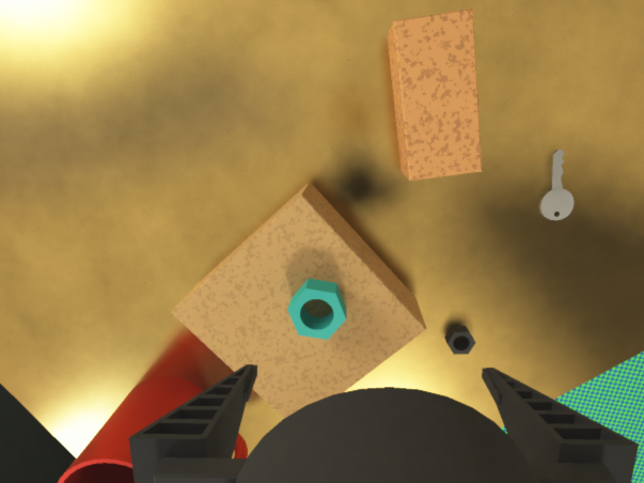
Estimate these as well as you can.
Q: How much more forward travel do the fingers need to be level with the nut at (314,323)? No need to be exact. Reply in plain English.
A: Counting only the direction the gripper points, the nut at (314,323) is ahead of the jaw tips by 4 in.
Q: Next target the box at (436,94): what gripper-frame move gets the fingertips there? No need to be exact. Reply in plain English.
A: To bring the fingertips to the box at (436,94), the gripper must move 2 in to the right, 4 in up and 5 in forward.
Q: Please check if the fingers are aligned to the nut at (461,346) within 2 in. Write 1 for yes and 0 for no.
A: 0
Q: With 10 in more along my pointing direction, would I still be short of the mug at (125,423)? Write 1 for yes and 0 for no.
A: 0
